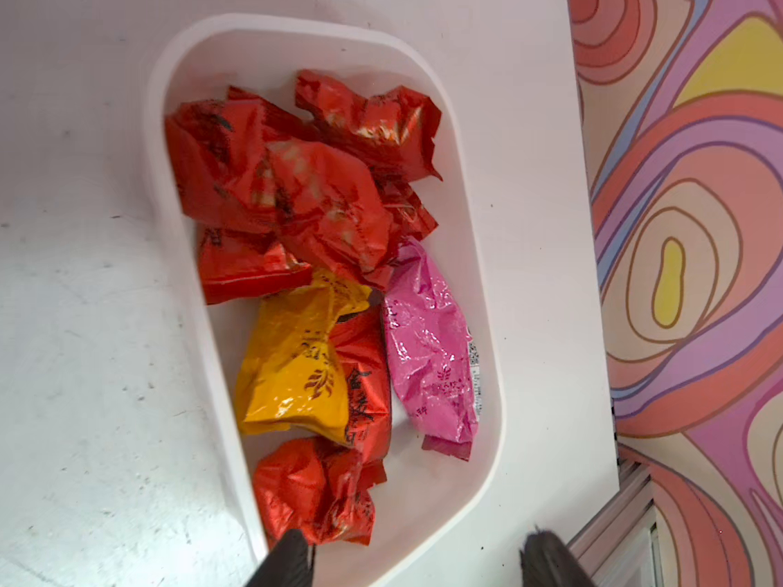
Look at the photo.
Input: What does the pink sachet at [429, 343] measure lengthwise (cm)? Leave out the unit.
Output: 12.7
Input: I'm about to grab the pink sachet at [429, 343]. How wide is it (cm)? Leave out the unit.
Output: 5.4
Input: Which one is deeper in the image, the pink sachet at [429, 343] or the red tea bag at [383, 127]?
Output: pink sachet
